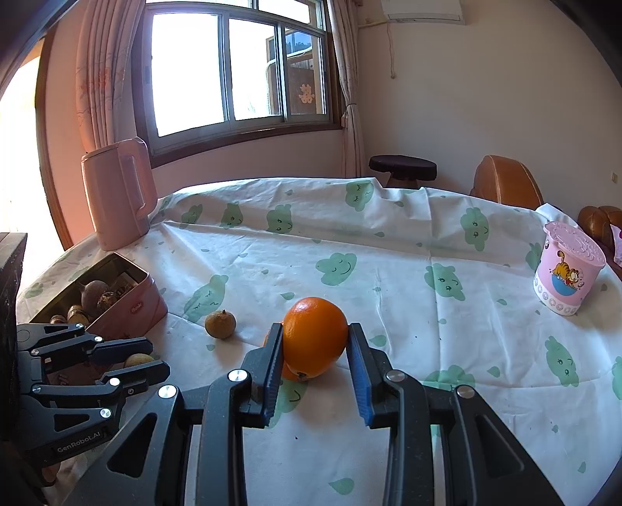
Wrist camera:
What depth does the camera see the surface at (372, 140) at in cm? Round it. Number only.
214

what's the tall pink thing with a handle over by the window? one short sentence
It looks like a pink electric kettle or jug.

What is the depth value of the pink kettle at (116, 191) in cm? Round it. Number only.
33

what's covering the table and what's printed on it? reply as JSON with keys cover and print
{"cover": "white cloth", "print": "green smiling cartoon shapes"}

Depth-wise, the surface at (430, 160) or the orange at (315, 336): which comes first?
orange at (315, 336)

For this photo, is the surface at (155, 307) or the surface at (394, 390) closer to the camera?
surface at (394, 390)

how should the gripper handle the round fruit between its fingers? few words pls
Gentle, even squeeze; don't crush it

